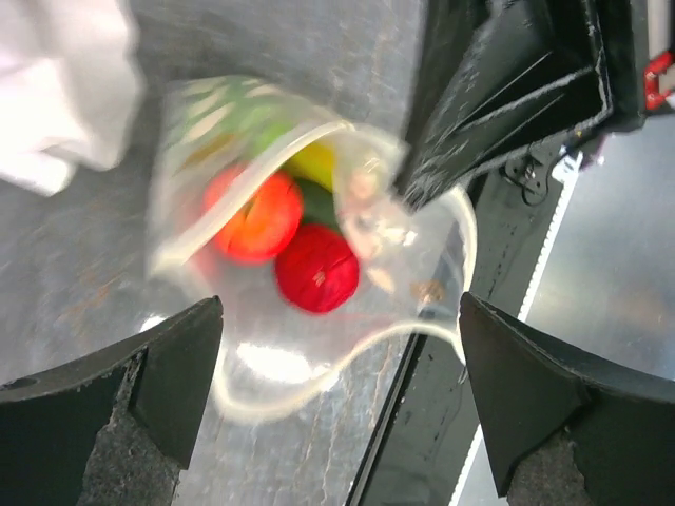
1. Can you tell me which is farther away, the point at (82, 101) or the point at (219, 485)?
the point at (219, 485)
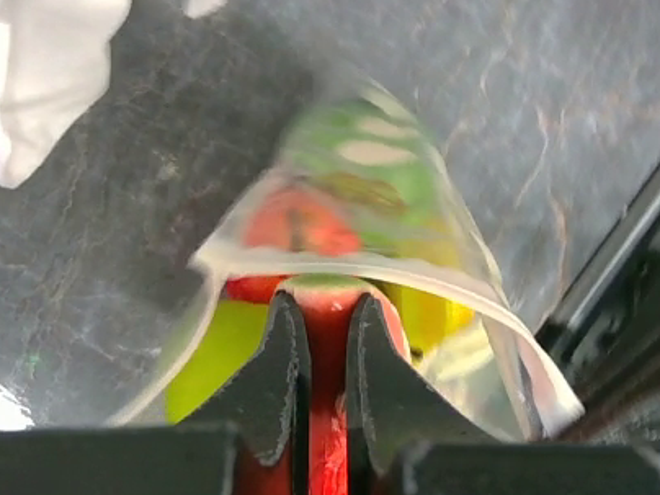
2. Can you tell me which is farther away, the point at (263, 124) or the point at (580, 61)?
the point at (580, 61)
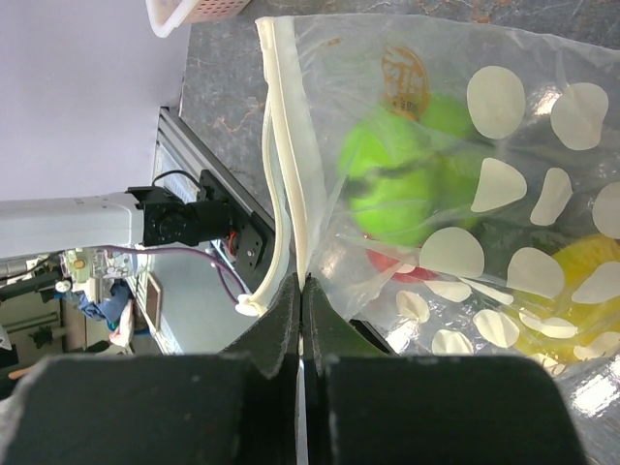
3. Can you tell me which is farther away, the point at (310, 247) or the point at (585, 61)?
the point at (585, 61)
